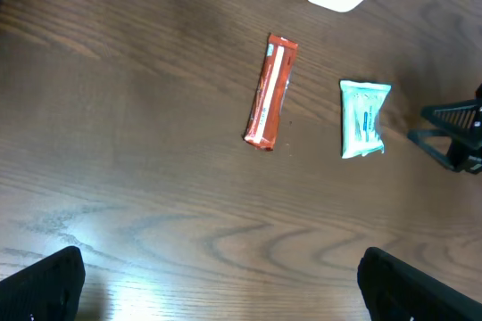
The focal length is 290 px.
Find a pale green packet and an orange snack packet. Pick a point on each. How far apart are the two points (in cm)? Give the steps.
Pale green packet: at (364, 94), depth: about 50.6 cm
Orange snack packet: at (259, 136), depth: about 44.0 cm
Difference in the image plane: about 21.0 cm
Depth difference = 50.6 - 44.0 = 6.6 cm
Distance = sqrt(difference in the image plane^2 + depth difference^2) = sqrt(21.0^2 + 6.6^2) = 22.0 cm
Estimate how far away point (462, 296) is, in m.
0.063
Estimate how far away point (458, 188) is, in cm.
59.0
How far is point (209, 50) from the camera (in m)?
0.420
